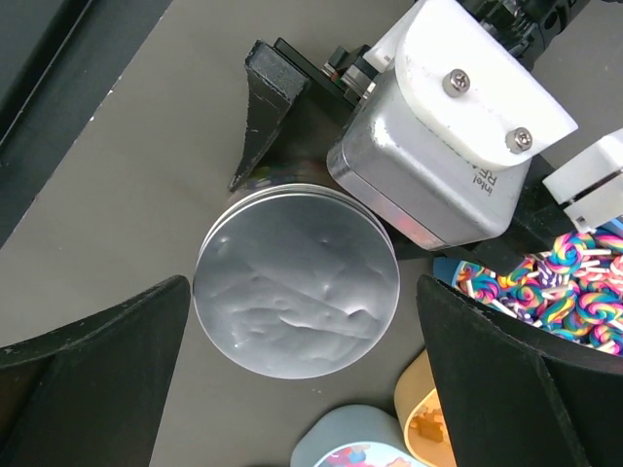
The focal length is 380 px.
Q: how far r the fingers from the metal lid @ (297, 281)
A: 0.5 cm
